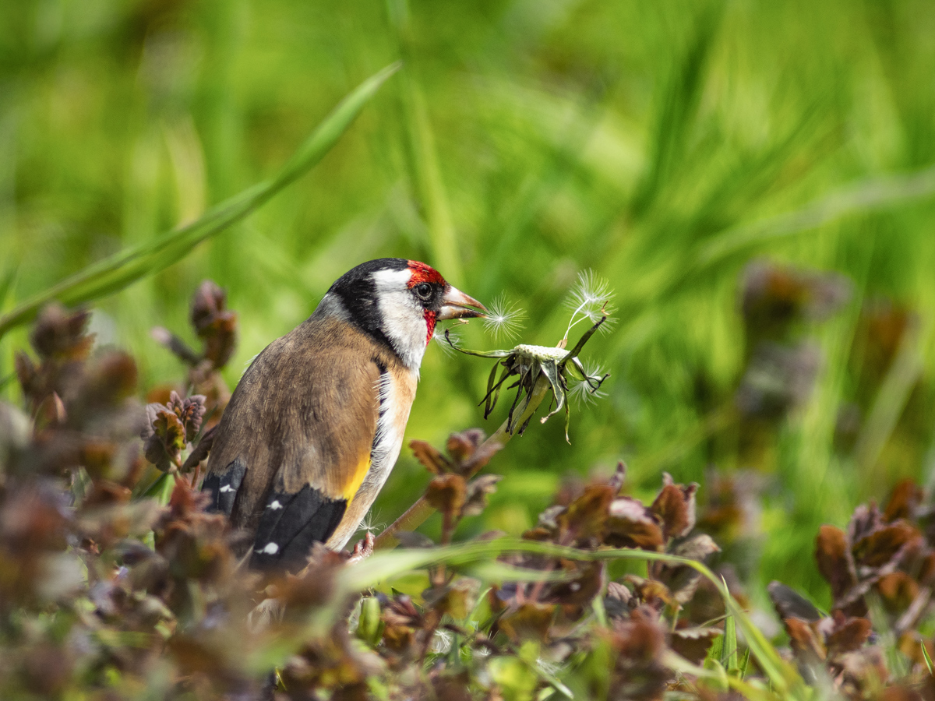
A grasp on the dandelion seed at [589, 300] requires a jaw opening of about 9 mm.
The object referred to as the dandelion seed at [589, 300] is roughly 15 mm long.
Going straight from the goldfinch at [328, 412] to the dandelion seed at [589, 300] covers 59 mm.
